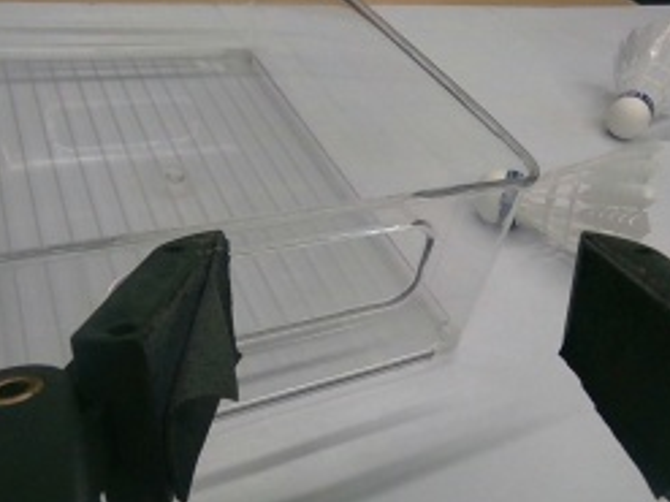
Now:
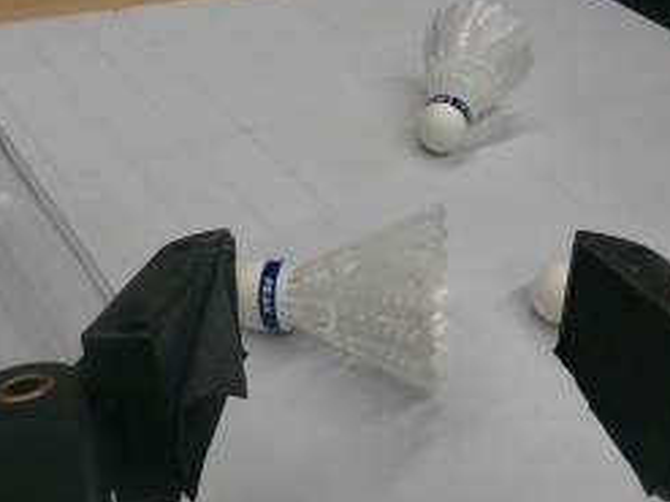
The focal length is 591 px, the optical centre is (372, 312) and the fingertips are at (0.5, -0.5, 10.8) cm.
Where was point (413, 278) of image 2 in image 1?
[635, 204]
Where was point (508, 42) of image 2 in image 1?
out of view
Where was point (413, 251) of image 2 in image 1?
[635, 183]
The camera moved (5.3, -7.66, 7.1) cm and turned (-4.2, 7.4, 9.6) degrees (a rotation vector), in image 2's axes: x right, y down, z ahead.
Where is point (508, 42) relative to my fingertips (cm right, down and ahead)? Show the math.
Same point in image 1: out of view, so can't triangulate
Depth by eye ≈ 31.6 cm
Right of the camera ≈ 7.3 cm
Down from the camera ≈ -14.6 cm
Offset = (right, down, depth) − fingertips = (7.3, -14.6, 31.6) − (0.5, -0.5, 10.8) = (6.8, -14.1, 20.8) cm
If I closed now, would that point be between the fingertips? no
